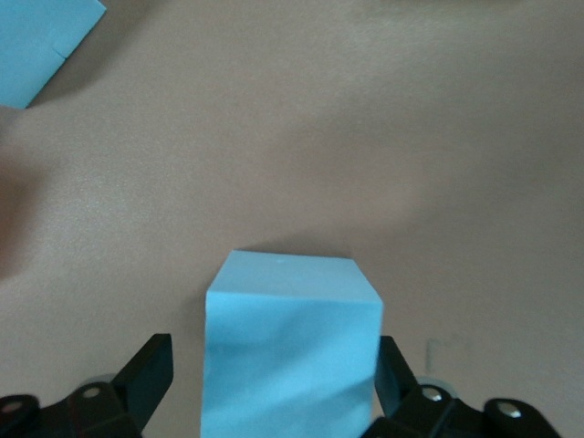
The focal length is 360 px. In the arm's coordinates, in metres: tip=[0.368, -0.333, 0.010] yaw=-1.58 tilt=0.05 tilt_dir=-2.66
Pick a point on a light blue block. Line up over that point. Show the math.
Light blue block: at (293, 330)
Spot straight below the gripper: (272, 356)
Offset right in the picture ≈ 0.009 m
Offset up in the picture ≈ 0.031 m
Picture right, in the arm's axes = (cos(yaw), sin(yaw)) = (cos(-1.58), sin(-1.58)) = (-0.009, -1.000)
Picture up, in the arm's axes = (-sin(yaw), cos(yaw)) = (1.000, -0.009)
Move = offset right × picture right + offset up × picture up = 0.009 × (-0.009, -1.000) + 0.031 × (1.000, -0.009) = (0.031, -0.009) m
Goal = tip + move = (0.368, -0.333) + (0.031, -0.009) = (0.399, -0.342) m
Length of the move = √(0.031² + (-0.009)²) = 0.032 m
Lined up already (within 0.02 m)? 0.032 ≥ 0.02, so no
